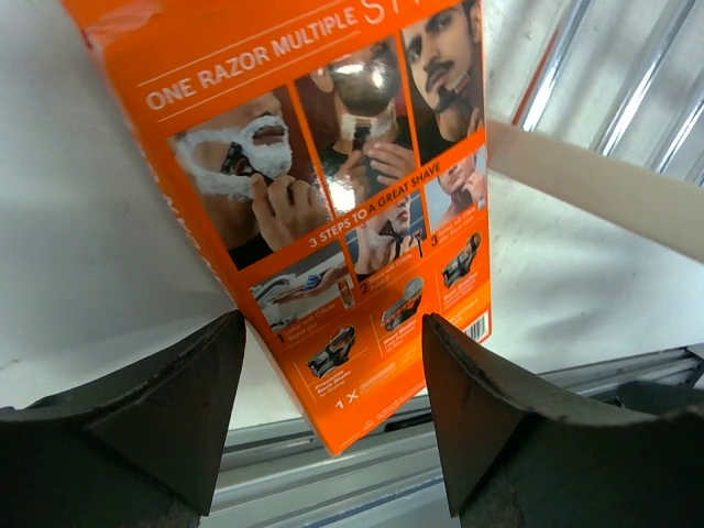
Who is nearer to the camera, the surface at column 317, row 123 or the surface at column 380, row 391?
surface at column 317, row 123
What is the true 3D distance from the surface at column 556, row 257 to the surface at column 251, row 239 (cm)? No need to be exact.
21
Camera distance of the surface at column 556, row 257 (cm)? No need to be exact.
27
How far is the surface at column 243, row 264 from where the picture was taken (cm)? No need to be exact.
12
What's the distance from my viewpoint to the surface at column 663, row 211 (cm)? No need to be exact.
11
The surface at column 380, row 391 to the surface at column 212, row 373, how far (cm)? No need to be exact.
9
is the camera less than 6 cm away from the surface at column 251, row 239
no
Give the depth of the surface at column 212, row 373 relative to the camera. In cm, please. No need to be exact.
11
